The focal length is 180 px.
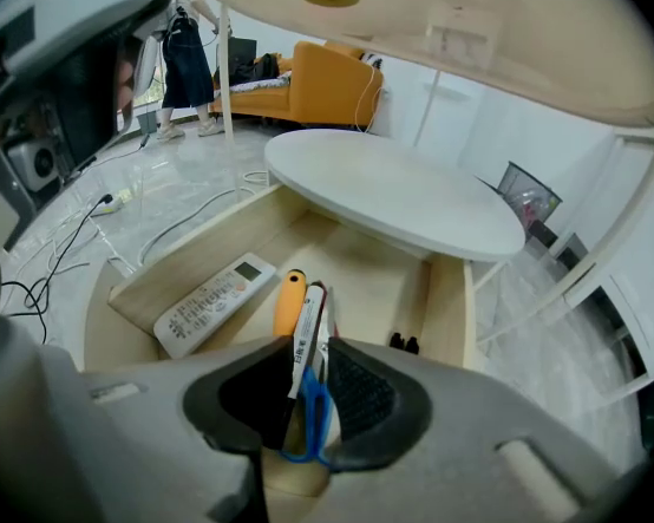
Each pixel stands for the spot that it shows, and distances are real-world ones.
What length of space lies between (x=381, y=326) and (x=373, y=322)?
1.0 centimetres

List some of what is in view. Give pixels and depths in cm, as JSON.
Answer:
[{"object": "drawer", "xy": [449, 309], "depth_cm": 15.5}, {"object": "pen", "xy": [307, 320], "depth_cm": 15.9}]

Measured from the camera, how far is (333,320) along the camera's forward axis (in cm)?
17.6

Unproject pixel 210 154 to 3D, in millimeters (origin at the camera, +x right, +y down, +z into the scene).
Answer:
(-611, -566, 730)

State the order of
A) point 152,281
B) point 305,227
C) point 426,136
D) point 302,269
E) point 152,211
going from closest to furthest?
1. point 152,281
2. point 302,269
3. point 305,227
4. point 152,211
5. point 426,136

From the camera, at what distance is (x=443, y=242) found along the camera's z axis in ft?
0.399

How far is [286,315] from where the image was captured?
157 mm

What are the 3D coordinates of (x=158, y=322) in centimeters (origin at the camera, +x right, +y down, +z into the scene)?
(-15.2, 6.0, 12.0)

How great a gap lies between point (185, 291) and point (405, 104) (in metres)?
1.409

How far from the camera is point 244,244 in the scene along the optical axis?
19.6cm

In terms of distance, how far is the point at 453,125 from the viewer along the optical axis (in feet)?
1.881

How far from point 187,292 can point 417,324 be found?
0.844 feet

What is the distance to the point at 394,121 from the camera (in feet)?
3.174

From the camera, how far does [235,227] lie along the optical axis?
170 mm

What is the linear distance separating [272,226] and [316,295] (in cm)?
11.8

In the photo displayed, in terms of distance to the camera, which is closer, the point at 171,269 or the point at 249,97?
the point at 171,269

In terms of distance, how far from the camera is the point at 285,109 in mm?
731

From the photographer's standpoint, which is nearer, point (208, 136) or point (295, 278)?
point (295, 278)
